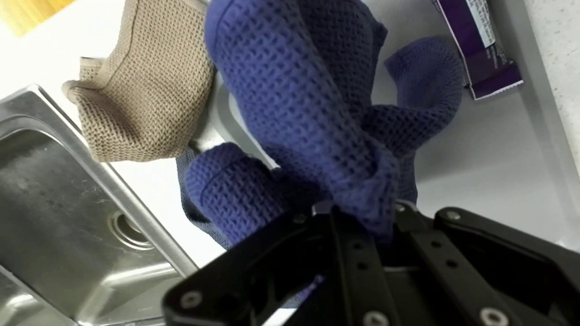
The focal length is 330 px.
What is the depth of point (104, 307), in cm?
75.4
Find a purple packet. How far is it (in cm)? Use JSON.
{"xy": [492, 70], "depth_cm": 29.1}
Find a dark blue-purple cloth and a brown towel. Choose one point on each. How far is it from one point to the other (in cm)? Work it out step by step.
Dark blue-purple cloth: pixel (292, 48), depth ≈ 11.3 cm
Brown towel: pixel (139, 101), depth ≈ 33.3 cm
Difference in the image plane ≈ 15.6 cm
Depth difference = 33.3 - 11.3 = 22.0 cm
Distance = sqrt(difference in the image plane^2 + depth difference^2) = sqrt(15.6^2 + 22.0^2) = 27.0 cm
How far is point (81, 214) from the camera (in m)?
0.72
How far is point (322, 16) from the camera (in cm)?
14.3
